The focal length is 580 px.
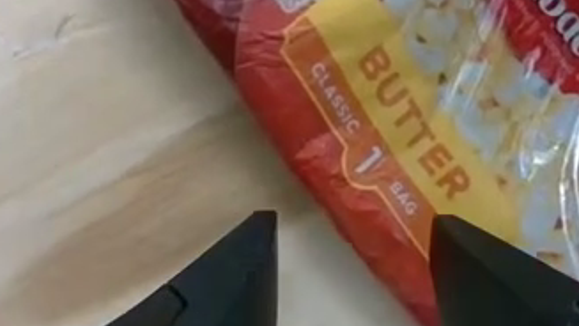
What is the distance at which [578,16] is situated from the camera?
128mm

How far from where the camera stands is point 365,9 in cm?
11.1

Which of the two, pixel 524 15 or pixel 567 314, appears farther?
pixel 524 15

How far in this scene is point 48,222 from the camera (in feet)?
0.386

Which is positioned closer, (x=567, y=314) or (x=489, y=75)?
(x=567, y=314)

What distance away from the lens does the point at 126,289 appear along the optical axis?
12.2 centimetres

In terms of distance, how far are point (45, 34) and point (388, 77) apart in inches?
2.69

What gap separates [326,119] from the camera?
112mm

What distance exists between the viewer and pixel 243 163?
126mm

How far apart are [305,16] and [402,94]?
0.085 ft

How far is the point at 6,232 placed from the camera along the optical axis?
0.116 m

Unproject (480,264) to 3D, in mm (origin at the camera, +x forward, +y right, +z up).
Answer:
(79, 26, -14)

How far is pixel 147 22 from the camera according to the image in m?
0.118

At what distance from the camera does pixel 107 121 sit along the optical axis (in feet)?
0.388

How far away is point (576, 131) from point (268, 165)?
7.0 cm

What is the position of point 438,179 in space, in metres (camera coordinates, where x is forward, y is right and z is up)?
(0.119, 0.031, -0.003)

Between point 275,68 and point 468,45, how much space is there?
43 mm

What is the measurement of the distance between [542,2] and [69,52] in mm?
101

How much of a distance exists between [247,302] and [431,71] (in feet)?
0.220

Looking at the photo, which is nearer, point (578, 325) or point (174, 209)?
point (578, 325)

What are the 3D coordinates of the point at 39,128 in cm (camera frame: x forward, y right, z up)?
(11.5, -5.0, 0.7)
